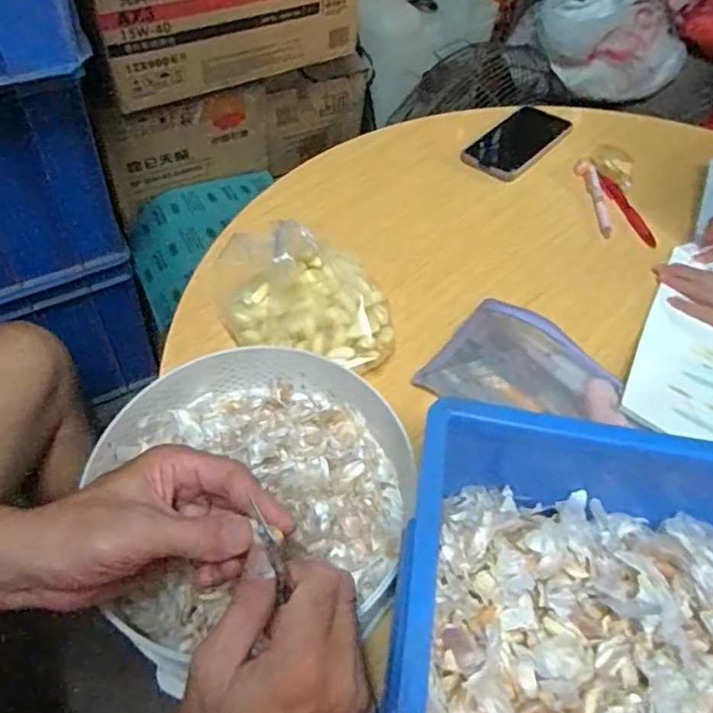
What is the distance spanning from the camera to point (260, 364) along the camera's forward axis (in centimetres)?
52.8

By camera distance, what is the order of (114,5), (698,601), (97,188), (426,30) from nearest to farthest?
(698,601) < (114,5) < (97,188) < (426,30)

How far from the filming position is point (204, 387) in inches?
21.00

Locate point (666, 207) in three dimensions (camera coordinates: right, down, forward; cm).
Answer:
(37.2, -18.2, 74.9)

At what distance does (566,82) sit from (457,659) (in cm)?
119.8

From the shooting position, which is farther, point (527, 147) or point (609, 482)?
point (527, 147)

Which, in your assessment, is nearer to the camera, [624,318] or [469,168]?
[624,318]

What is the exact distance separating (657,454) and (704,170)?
0.574m

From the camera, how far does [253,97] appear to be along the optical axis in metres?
0.922

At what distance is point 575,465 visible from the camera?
43.3 cm

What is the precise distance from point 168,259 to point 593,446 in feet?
2.290

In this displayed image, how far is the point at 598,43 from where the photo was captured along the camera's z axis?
1.195 m

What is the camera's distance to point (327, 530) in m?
0.457

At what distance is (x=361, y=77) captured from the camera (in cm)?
107.9

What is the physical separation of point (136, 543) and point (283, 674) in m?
0.096

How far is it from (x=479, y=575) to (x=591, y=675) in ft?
0.289

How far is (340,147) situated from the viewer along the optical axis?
0.828m

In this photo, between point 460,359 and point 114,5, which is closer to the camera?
point 460,359

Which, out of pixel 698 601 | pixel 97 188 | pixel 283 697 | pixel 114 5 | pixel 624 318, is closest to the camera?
pixel 283 697

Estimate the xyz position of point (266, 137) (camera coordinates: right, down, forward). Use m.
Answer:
(-0.153, -0.371, 1.000)

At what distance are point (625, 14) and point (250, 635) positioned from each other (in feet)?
4.354

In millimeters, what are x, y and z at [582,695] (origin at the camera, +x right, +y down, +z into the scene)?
(139, 209, 403)

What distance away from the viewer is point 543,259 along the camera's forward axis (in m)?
0.688
